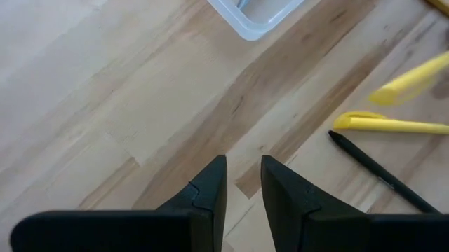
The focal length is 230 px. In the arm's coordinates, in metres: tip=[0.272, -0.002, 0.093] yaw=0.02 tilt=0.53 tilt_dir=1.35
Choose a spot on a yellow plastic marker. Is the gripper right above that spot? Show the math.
Yellow plastic marker: at (356, 120)
Spot straight below the gripper: (223, 166)
Gap right in the image ~ 0.122 m
Gap up in the image ~ 0.042 m
Image right, in the arm's axes = (cos(yaw), sin(yaw)) = (cos(0.02), sin(0.02)) = (1.000, 0.020)
Image up, in the arm's axes = (-sin(yaw), cos(yaw)) = (-0.020, 1.000)
Move = gap right * image right + gap up * image up = 0.122 * (1.000, 0.020) + 0.042 * (-0.020, 1.000) = (0.121, 0.044) m
Target = tip + move = (0.272, -0.002) + (0.121, 0.044) = (0.393, 0.042) m
Distance to move = sqrt(0.121**2 + 0.044**2) = 0.129 m
Lined up (within 0.02 m)? 0.129 >= 0.02, so no
